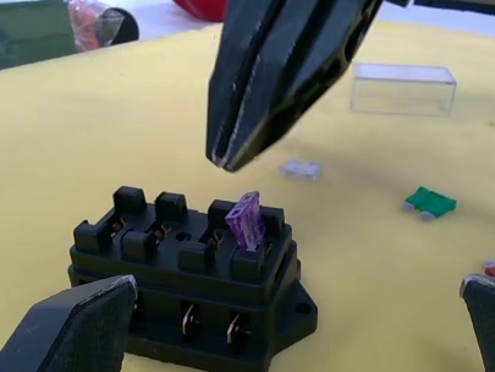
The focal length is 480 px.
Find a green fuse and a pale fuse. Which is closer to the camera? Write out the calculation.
Green fuse: at (432, 202), depth ≈ 21.1 cm
Pale fuse: at (301, 169), depth ≈ 24.1 cm
Compare the depths: 21.1 < 24.1
Answer: green fuse
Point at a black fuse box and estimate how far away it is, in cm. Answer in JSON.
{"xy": [186, 284], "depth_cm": 13.7}
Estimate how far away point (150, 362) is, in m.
0.143
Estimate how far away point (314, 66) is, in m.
0.111
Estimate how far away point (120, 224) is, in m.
0.154
